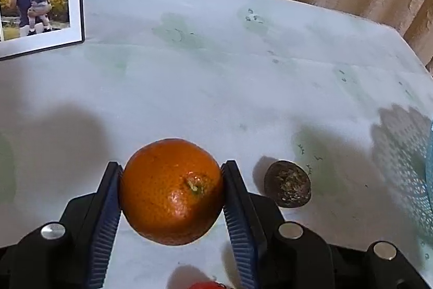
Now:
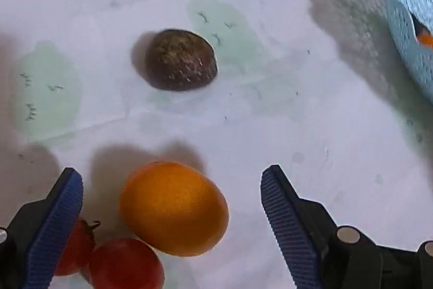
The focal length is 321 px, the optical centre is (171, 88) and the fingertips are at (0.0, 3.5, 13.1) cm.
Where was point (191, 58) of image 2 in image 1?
[299, 188]
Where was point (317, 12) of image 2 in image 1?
[376, 151]
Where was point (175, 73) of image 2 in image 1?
[287, 197]
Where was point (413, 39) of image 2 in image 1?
out of view
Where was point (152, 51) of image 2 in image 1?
[272, 178]
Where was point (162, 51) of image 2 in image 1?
[281, 180]
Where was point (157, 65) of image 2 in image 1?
[274, 188]
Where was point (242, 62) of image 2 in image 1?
[323, 190]
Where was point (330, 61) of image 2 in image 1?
[379, 194]
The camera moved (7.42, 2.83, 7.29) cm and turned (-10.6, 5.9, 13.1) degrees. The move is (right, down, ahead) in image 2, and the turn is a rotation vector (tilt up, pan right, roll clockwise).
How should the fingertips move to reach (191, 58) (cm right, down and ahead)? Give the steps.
Match in image 1: (299, 188)
Lens distortion: too large to triangulate
Depth: about 17.2 cm
Right of the camera = (x - centre x) * depth / focal length = (191 - 171) * 17.2 / 321 = 1.1 cm
Down from the camera = (y - centre y) * depth / focal length = (58 - 88) * 17.2 / 321 = -1.6 cm
From the fingertips = (right, down, depth) - fingertips = (1.1, -1.6, 17.2) - (0.0, 3.5, 13.1) = (1.1, -5.1, 4.1) cm
If I closed now, would that point be between the fingertips? no
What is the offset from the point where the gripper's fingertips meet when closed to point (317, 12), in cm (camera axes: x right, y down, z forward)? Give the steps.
Match in image 1: (376, 151)
Lens distortion: too large to triangulate
Depth: about 24.9 cm
Right of the camera: about 12.4 cm
Down from the camera: about -6.5 cm
From the fingertips = (right, down, depth) - fingertips = (12.4, -6.5, 24.9) - (0.0, 3.5, 13.1) = (12.4, -10.0, 11.8) cm
If I closed now, would that point be between the fingertips? no
